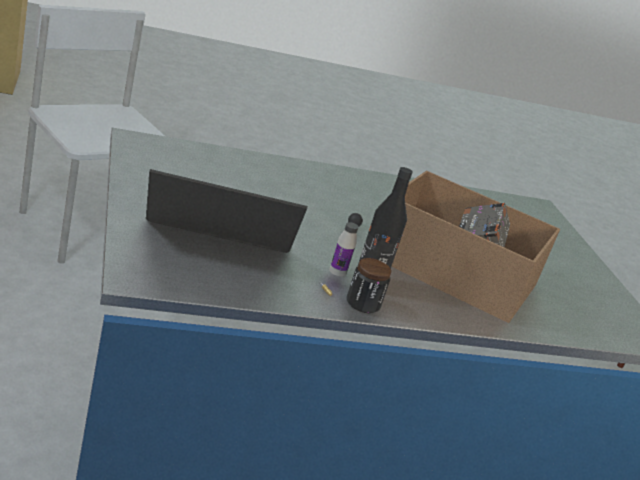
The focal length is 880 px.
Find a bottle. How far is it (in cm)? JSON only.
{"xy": [344, 250], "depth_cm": 205.2}
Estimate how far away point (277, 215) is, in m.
1.970
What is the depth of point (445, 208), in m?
2.358
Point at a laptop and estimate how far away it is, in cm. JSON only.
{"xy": [222, 211], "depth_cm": 199.0}
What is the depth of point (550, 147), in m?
6.122
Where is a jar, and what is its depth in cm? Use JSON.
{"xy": [369, 285], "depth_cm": 192.9}
